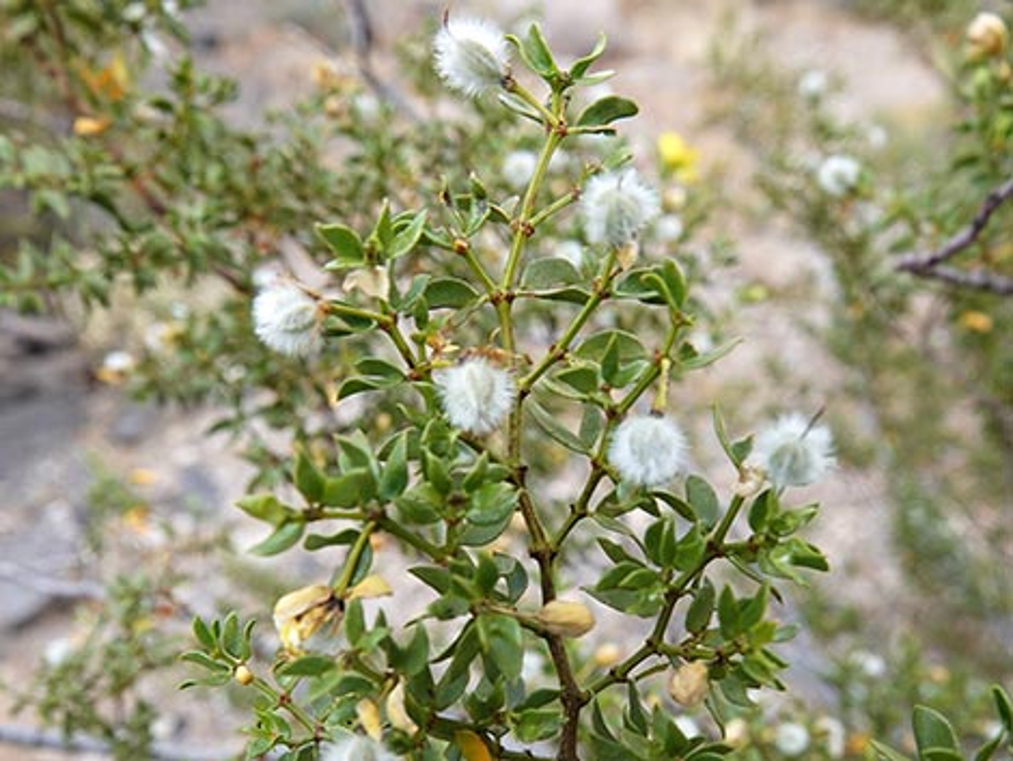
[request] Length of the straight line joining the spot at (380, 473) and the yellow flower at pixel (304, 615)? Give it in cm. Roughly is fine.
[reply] ~2 centimetres
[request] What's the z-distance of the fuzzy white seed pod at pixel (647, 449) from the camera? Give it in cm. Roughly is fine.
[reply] ~20 centimetres
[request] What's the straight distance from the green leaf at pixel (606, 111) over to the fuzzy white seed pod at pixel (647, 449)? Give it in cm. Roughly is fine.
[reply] ~5 centimetres
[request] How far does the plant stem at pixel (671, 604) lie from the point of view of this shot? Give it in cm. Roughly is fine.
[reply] ~21 centimetres
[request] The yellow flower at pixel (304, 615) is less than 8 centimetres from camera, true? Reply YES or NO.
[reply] NO
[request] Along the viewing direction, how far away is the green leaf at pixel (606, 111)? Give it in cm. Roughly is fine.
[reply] ~22 centimetres
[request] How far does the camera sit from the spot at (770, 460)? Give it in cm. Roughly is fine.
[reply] ~21 centimetres
